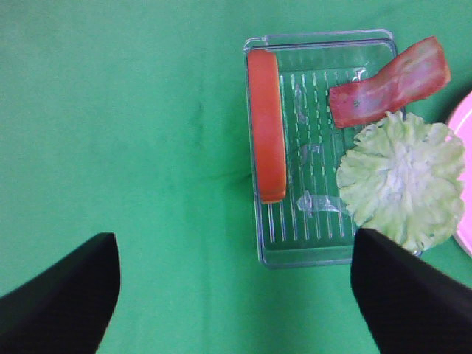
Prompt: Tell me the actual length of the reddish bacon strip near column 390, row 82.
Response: 106 mm

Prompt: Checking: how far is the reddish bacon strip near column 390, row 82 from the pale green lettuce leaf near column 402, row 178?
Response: 84 mm

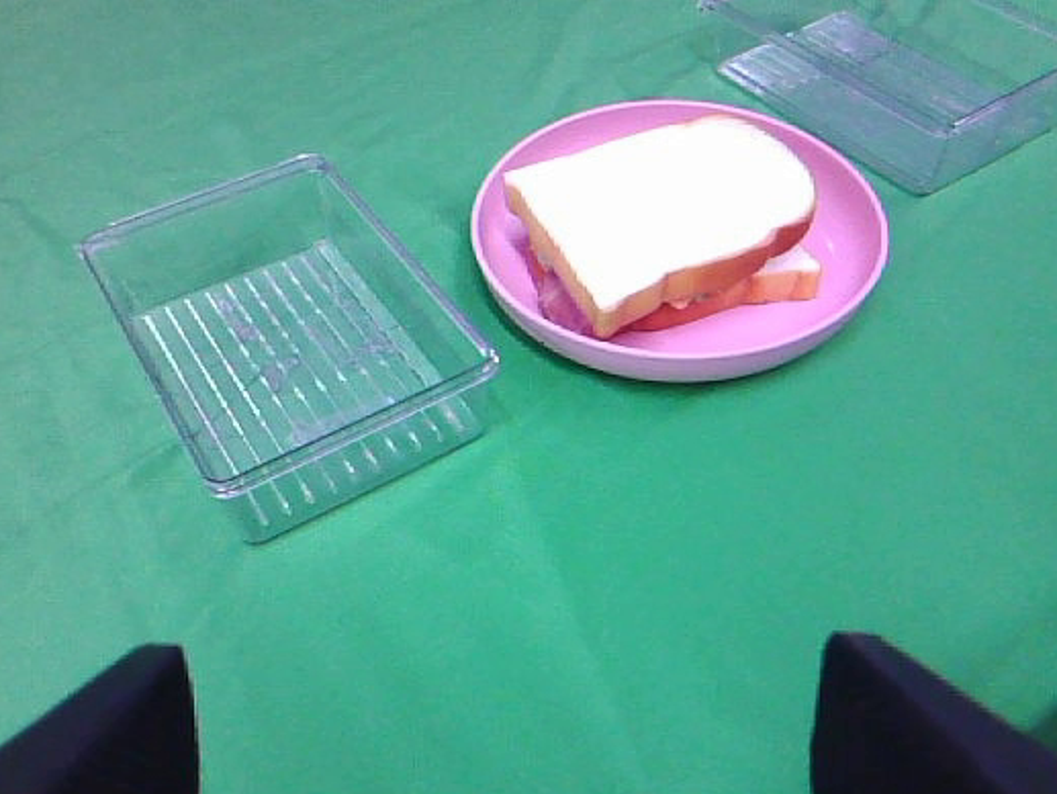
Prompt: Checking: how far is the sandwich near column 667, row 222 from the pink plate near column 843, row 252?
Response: 102 mm

